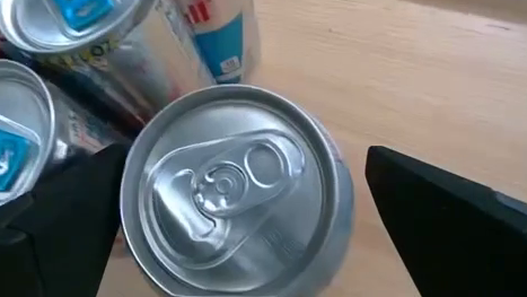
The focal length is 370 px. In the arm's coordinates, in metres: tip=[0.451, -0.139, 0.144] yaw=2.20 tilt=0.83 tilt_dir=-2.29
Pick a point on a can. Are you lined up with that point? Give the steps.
Can: pixel (233, 192)
Going straight down, the gripper lands at: (257, 158)
Offset right in the image ~ -0.004 m
Offset up in the image ~ -0.013 m
Image right, in the arm's axes = (cos(yaw), sin(yaw)) = (cos(2.20), sin(2.20)) = (-0.589, 0.808)
Image up, in the arm's axes = (-sin(yaw), cos(yaw)) = (-0.808, -0.589)
Move = offset right * image right + offset up * image up = -0.004 * (-0.589, 0.808) + (-0.013) * (-0.808, -0.589) = (0.013, 0.004) m
New position = tip + move = (0.451, -0.139) + (0.013, 0.004) = (0.464, -0.135) m
Length of the move = sqrt(0.013**2 + 0.004**2) = 0.014 m
Lined up (within 0.02 m)? 0.014 < 0.02, so yes
